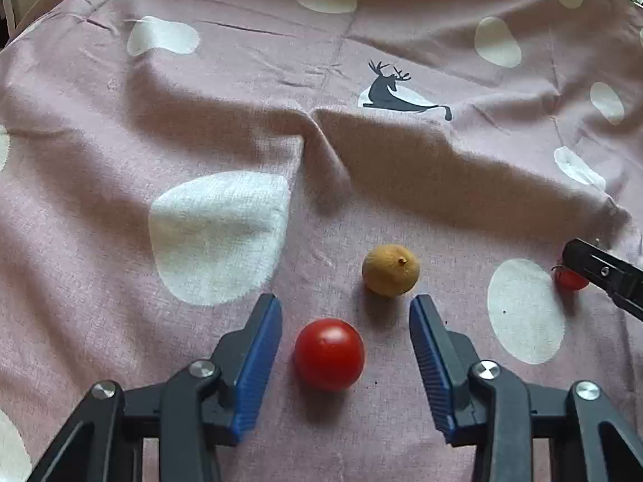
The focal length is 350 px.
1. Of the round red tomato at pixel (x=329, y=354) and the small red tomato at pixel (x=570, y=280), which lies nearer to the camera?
the round red tomato
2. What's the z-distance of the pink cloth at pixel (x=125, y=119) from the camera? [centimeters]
17.5 cm
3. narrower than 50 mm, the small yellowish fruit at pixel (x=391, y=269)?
yep
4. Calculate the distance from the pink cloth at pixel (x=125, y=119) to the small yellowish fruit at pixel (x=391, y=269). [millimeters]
180 mm
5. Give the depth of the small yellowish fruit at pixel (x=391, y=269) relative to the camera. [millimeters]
154 mm
